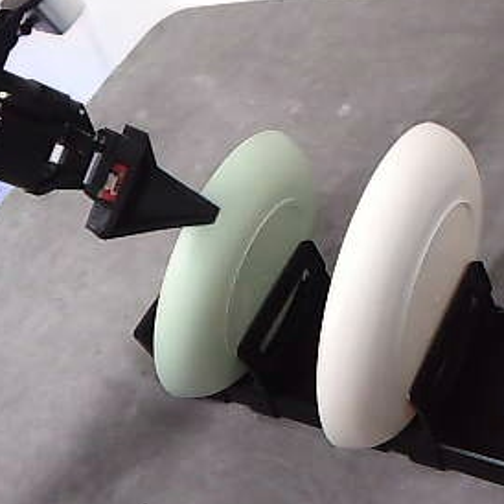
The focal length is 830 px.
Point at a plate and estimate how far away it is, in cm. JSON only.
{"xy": [411, 243], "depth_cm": 39.7}
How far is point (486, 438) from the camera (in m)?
0.512
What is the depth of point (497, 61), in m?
0.770
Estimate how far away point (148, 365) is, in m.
0.721
